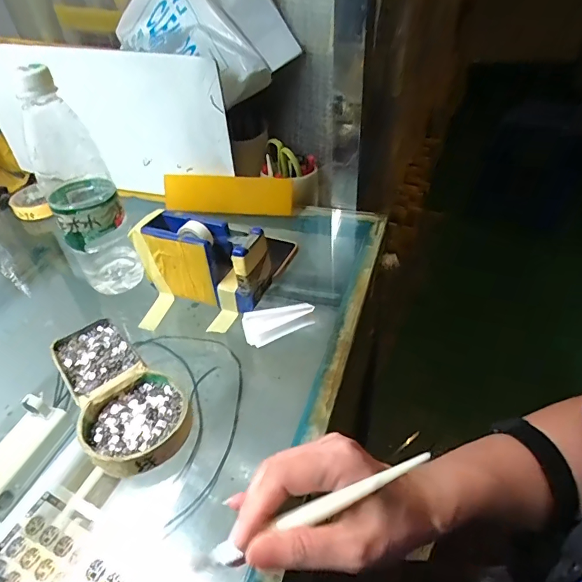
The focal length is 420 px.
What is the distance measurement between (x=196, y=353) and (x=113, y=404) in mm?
273

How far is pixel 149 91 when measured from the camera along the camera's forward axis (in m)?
0.558

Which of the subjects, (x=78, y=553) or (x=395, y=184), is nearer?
(x=78, y=553)

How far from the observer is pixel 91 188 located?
0.448 m

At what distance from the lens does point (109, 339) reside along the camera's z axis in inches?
16.07

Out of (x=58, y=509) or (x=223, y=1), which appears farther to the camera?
(x=223, y=1)

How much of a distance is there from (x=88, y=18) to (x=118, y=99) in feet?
0.846

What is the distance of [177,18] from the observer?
55.6cm

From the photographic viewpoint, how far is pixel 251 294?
0.416m

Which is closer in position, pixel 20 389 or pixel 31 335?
pixel 20 389

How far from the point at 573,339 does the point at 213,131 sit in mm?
1291

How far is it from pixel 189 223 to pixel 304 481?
10.96 inches

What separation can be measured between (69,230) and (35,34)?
598mm

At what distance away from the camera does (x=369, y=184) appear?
1174 millimetres

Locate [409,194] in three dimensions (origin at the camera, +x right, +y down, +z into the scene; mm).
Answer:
(352, -287, 1251)

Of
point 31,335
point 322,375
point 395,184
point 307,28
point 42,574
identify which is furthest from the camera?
point 395,184

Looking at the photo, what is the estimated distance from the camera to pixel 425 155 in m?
1.424

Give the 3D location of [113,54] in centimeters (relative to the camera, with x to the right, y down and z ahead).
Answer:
(-23.0, -30.5, 54.2)

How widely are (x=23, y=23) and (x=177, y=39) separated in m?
0.429

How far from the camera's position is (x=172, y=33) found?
1.827ft

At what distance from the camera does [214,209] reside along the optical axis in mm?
603

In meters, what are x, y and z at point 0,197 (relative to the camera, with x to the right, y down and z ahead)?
(-0.479, -0.154, 0.695)

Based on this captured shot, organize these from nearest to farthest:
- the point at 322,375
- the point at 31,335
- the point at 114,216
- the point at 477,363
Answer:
the point at 322,375
the point at 114,216
the point at 31,335
the point at 477,363
